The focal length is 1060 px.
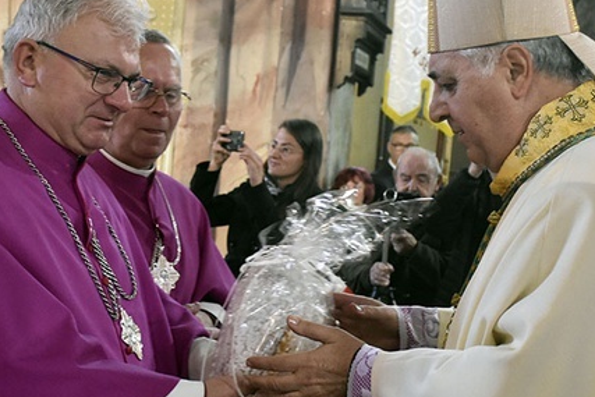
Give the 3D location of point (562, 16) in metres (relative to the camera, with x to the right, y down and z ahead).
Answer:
(0.54, -0.37, 2.22)

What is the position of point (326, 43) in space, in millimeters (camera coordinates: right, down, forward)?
(207, -1110, 7689)

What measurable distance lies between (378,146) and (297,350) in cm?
1030

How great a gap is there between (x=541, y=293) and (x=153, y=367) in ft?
3.21

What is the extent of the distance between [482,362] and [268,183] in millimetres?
3652

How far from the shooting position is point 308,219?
2441mm

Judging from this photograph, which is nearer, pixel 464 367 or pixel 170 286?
pixel 464 367

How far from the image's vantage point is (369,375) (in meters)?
2.20

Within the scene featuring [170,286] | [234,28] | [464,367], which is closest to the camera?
[464,367]

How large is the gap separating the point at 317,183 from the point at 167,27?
240 cm

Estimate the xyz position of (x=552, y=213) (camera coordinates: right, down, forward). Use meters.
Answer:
(0.48, 0.03, 2.03)

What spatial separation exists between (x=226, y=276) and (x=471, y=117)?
69.6 inches

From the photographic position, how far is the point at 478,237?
4737mm

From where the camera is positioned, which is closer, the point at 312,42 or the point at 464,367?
the point at 464,367

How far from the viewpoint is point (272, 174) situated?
18.1 ft

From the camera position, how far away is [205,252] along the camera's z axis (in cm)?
378

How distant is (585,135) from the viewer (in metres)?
2.13

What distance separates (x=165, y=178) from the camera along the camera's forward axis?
12.4 feet

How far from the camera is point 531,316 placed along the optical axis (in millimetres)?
1934

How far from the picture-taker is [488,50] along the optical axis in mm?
2254

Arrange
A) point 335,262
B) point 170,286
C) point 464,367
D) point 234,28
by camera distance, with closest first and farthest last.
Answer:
point 464,367
point 335,262
point 170,286
point 234,28

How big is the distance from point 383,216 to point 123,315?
2.10 feet
